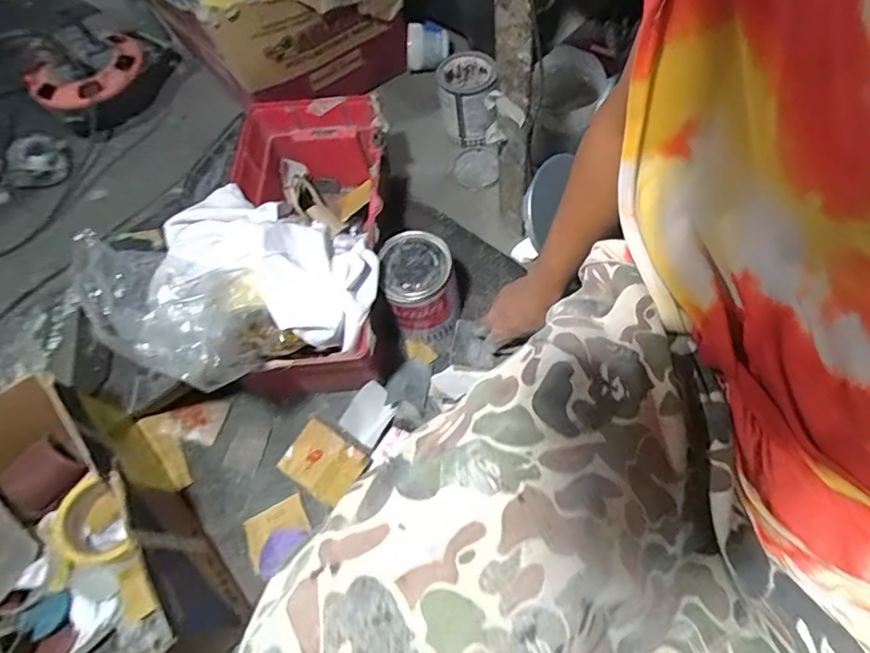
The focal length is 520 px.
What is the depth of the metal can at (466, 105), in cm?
92.2
